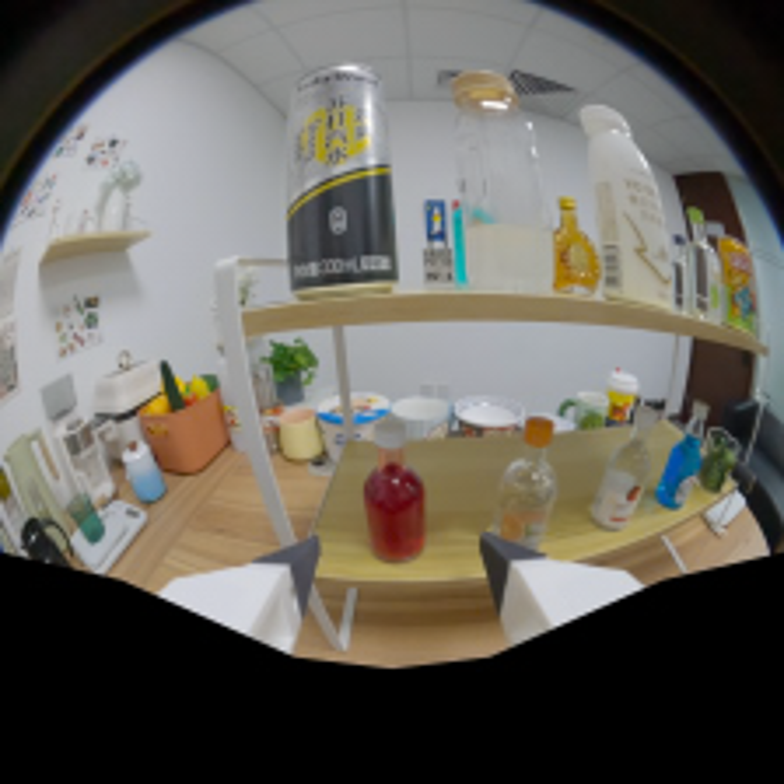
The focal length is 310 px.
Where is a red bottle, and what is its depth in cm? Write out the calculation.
Position in the image: (393, 491)
Edge pixels: (365, 488), (421, 488)
Span in pixels = 421 - 365 = 56 px
Real span ≈ 3.2 cm
Distance = focal length * real span / span in pixels = 310 * 3.2 / 56 = 17.7 cm
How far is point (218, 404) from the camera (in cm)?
61.1
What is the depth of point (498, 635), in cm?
23.5
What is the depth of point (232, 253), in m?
1.22
